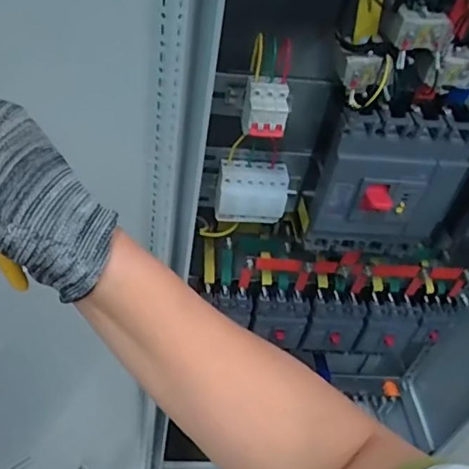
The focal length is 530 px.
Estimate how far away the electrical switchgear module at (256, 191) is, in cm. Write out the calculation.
Opposite edges: (216, 191), (289, 191)
Physical span ≈ 12.3 cm
Span in the image = 289 − 216 = 73 px
Distance = focal length × physical span / span in the image = 530 × 12.3 / 73 = 89.3 cm
